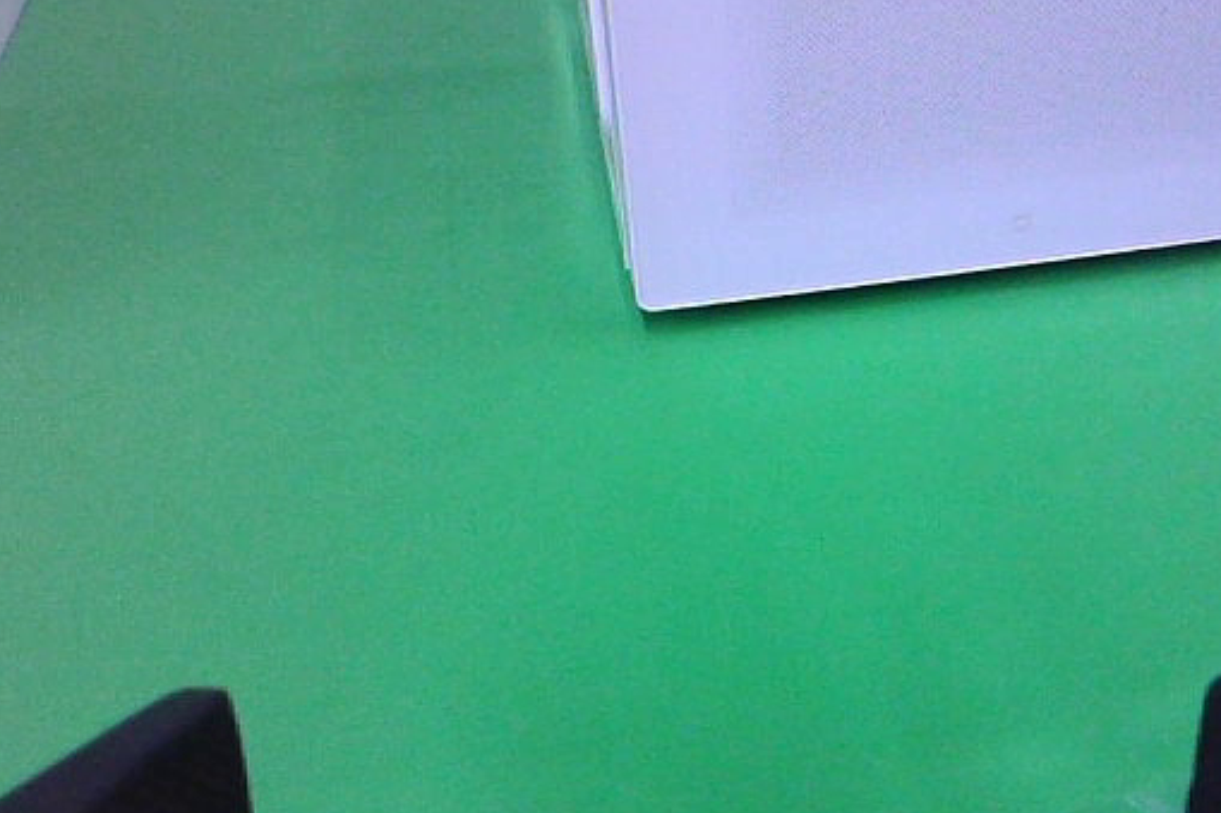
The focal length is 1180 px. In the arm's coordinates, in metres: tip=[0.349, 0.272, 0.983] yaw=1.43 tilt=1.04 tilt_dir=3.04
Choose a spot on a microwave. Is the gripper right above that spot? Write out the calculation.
Microwave: at (838, 111)
Going straight down, the gripper lands: below the image
Gap right in the image: about 0.040 m
Gap up in the image: about 0.354 m
Image right, in the arm's axes = (cos(yaw), sin(yaw)) = (cos(1.43), sin(1.43)) = (0.140, 0.990)
Image up, in the arm's axes = (-sin(yaw), cos(yaw)) = (-0.990, 0.140)
Move = gap right * image right + gap up * image up = 0.040 * (0.140, 0.990) + 0.354 * (-0.990, 0.140) = (-0.345, 0.089) m
New position = tip + move = (0.349, 0.272) + (-0.345, 0.089) = (0.004, 0.361) m
Length of the move = sqrt((-0.345)^2 + 0.089^2) = 0.356 m
Lined up (within 0.02 m)? 0.356 >= 0.02, so no
